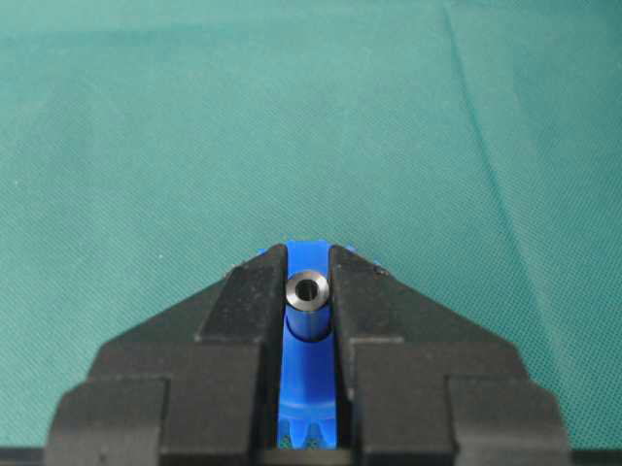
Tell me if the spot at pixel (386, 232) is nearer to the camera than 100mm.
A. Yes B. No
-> B.
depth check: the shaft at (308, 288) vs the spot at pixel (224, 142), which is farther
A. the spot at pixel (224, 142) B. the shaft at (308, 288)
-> A.
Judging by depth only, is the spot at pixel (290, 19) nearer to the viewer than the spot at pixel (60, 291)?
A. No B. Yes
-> A.
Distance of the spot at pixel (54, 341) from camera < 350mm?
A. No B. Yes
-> B.
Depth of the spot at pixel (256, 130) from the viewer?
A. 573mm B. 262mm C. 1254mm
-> B.
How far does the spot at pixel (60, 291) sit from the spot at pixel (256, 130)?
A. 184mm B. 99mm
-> B.
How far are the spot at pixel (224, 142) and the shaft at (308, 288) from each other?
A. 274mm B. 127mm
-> B.
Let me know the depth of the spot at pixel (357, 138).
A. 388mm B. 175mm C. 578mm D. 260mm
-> D.
